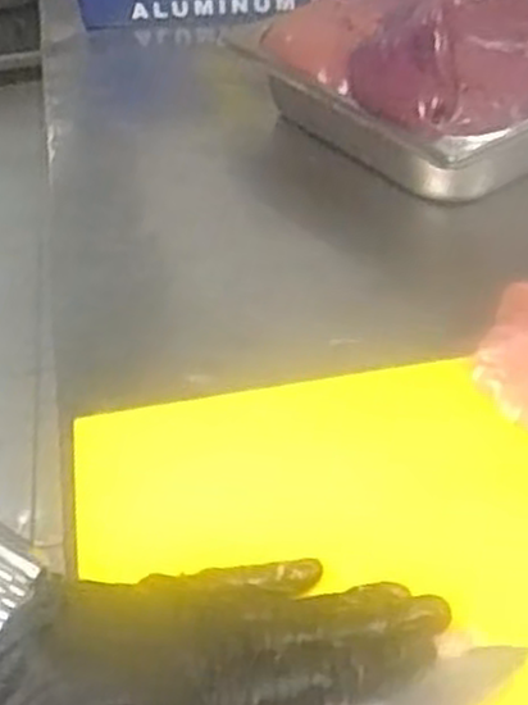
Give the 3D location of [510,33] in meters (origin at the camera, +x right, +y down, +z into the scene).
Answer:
(0.176, -0.227, 0.692)

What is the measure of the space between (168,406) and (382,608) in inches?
7.17

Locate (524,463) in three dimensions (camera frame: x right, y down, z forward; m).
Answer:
(0.131, 0.055, 0.501)

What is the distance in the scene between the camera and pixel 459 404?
1.710 ft

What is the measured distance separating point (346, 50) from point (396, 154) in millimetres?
105

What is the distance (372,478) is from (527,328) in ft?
0.374

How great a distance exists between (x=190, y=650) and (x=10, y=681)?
2.70 inches

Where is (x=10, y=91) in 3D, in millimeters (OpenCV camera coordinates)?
(-664, -685, 2582)

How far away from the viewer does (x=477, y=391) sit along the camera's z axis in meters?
0.520

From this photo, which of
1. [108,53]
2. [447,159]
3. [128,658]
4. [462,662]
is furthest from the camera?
[108,53]

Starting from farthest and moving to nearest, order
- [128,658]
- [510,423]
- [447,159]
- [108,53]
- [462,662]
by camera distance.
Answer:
[108,53] > [447,159] > [510,423] > [462,662] > [128,658]

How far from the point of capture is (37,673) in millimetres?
329

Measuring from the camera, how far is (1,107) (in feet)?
8.418

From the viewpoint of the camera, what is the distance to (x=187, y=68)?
95.8 cm

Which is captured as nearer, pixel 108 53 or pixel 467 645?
pixel 467 645

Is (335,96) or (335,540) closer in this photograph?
(335,540)

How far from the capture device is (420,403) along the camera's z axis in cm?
52.8

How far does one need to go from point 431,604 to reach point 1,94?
245.3 centimetres

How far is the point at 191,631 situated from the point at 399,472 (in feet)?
0.575

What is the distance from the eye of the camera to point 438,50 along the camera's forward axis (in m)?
0.692

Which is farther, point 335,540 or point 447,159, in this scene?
point 447,159

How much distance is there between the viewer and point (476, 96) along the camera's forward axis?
681 millimetres

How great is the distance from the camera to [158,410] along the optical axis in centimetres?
53.5
